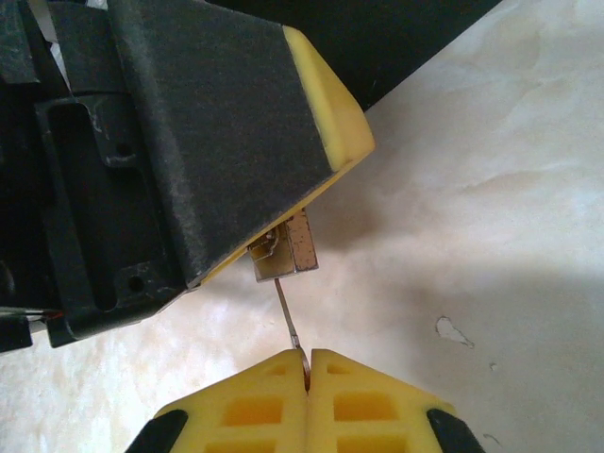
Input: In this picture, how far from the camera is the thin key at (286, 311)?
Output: 14.8 cm
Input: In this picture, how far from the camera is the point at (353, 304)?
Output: 13.3 cm
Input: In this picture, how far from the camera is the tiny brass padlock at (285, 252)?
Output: 10.6 cm
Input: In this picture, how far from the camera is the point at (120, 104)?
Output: 7.1 cm
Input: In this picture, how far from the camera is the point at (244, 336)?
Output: 16.3 cm
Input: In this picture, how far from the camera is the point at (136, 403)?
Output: 20.2 cm
